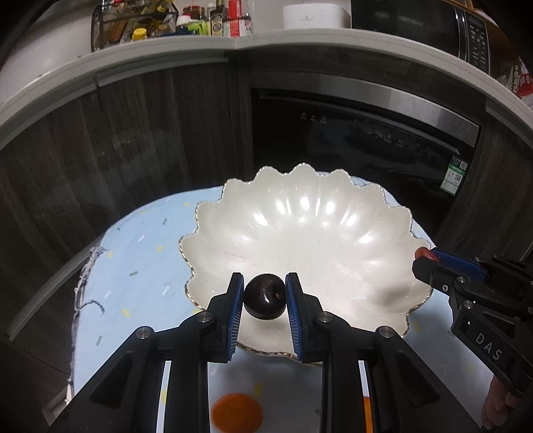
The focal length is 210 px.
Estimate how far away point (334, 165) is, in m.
0.493
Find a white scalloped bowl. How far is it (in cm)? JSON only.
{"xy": [300, 229], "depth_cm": 30.1}
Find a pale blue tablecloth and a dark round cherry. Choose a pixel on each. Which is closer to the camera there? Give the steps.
Pale blue tablecloth: pixel (140, 266), depth ~ 25.6 cm
Dark round cherry: pixel (265, 296), depth ~ 10.9 cm
Depths: 10.9 < 25.6
Closer to the camera: dark round cherry
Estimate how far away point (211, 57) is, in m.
0.385
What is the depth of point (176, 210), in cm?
35.5
